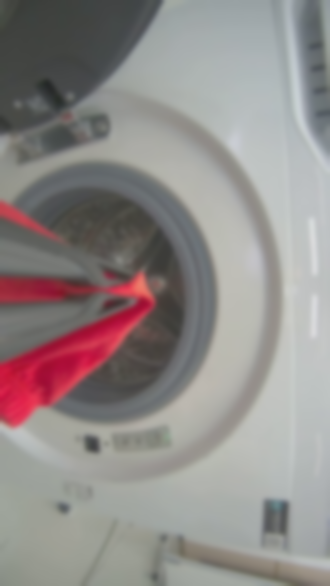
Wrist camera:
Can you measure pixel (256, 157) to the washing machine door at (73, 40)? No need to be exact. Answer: about 16 cm
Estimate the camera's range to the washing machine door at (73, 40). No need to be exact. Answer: about 15 cm
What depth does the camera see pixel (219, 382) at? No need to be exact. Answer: about 22 cm
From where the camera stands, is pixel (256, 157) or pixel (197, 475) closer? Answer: pixel (256, 157)
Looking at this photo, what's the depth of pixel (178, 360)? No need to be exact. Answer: about 23 cm
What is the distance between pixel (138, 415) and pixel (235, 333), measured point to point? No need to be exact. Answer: about 14 cm
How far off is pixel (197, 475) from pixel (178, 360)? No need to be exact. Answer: about 12 cm
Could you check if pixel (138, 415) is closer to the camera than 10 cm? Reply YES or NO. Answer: NO
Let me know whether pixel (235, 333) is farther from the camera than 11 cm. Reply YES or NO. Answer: YES
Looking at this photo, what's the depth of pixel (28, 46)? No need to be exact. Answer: about 15 cm
